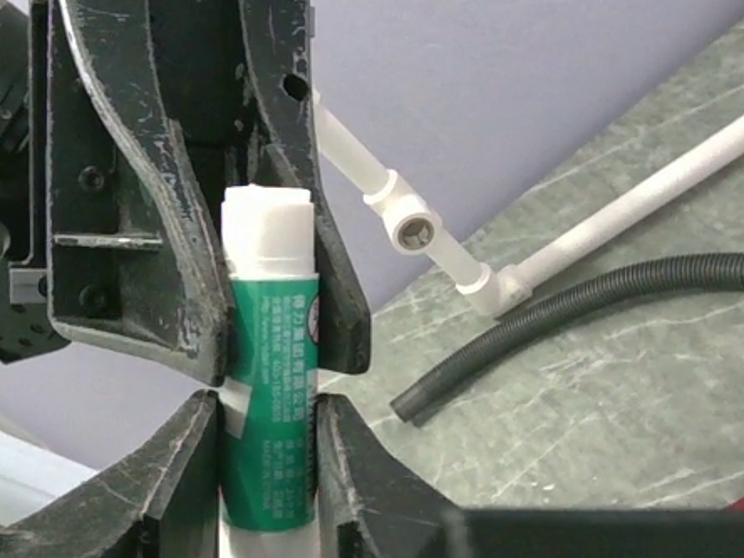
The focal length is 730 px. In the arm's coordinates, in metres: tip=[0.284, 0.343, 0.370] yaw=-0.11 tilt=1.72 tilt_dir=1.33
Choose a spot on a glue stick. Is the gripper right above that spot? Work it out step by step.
Glue stick: pixel (265, 211)
Where the gripper would land: (273, 408)
Offset right in the picture ~ 0.026 m
Offset up in the picture ~ 0.011 m
Picture right, in the arm's axes = (cos(yaw), sin(yaw)) = (cos(-0.11), sin(-0.11)) = (0.994, -0.110)
Picture up, in the arm's axes = (-sin(yaw), cos(yaw)) = (0.110, 0.994)
Move = offset right * picture right + offset up * picture up = 0.026 * (0.994, -0.110) + 0.011 * (0.110, 0.994) = (0.027, 0.008) m
Goal = tip + move = (0.284, 0.343) + (0.027, 0.008) = (0.311, 0.351) m
Distance to move = sqrt(0.027**2 + 0.008**2) = 0.028 m
Lined up (within 0.02 m)? 0.028 >= 0.02, so no
